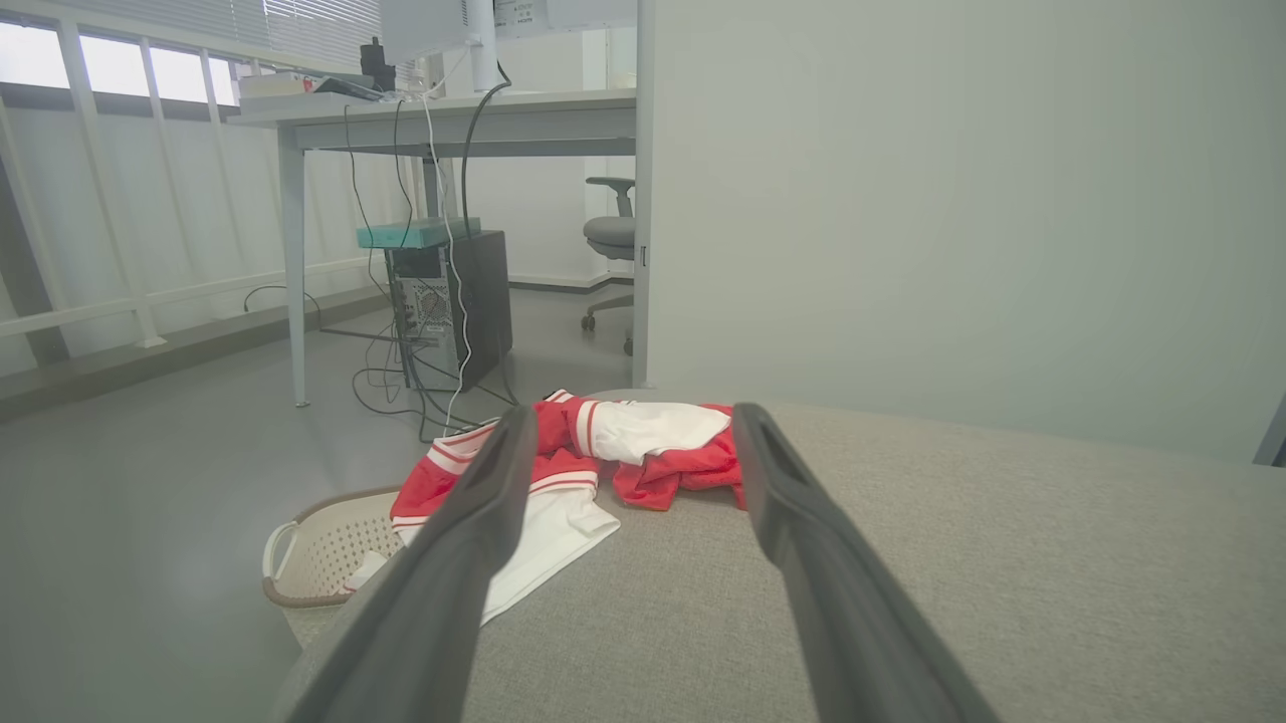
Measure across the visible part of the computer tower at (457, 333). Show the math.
Actual span ≈ 45.0 cm
Endpoints: (444, 244), (466, 389)
Apparent span = √((466 - 444)² + (389 - 244)²) = 147 px
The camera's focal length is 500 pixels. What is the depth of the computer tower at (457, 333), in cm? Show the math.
Distance from the camera = focal length · actual span / apparent span = 500 · 45.0 / 147 = 153.1 cm
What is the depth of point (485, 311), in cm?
168.5
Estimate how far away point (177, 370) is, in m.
1.77
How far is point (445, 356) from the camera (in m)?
1.46
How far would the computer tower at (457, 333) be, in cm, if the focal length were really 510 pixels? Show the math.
Distance from the camera = focal length · actual span / apparent span = 510 · 45.0 / 147 = 156.1 cm
